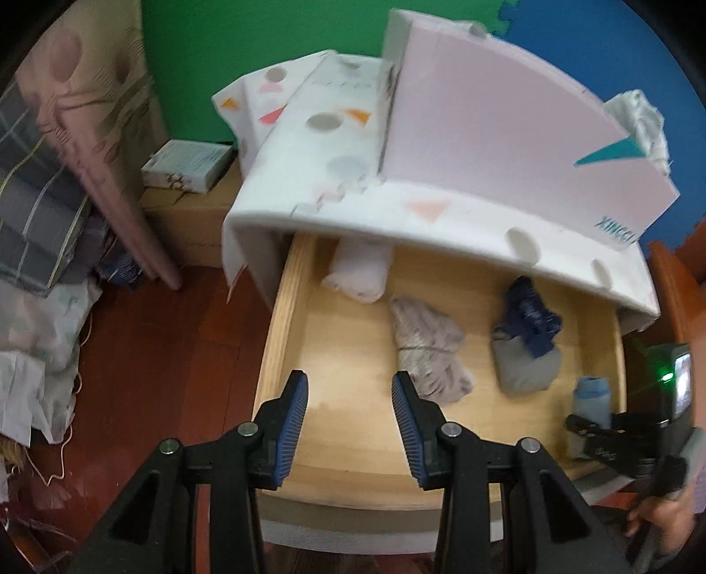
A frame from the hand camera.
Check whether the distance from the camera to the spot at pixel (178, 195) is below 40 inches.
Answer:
yes
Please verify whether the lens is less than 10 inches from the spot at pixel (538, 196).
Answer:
yes
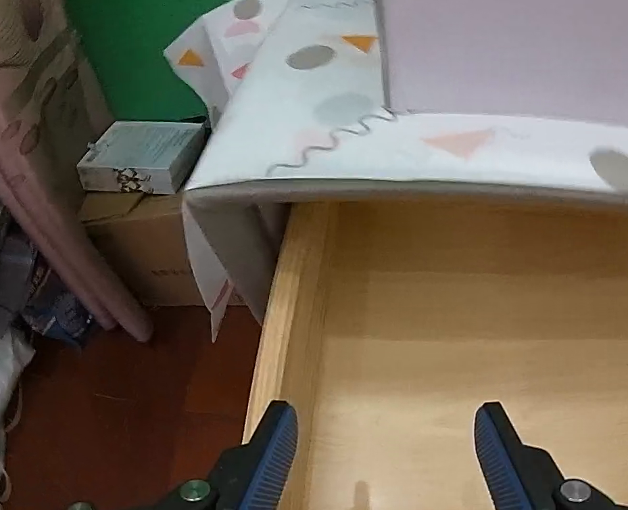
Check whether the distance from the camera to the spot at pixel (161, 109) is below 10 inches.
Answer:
no
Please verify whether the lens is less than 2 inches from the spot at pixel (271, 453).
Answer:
no
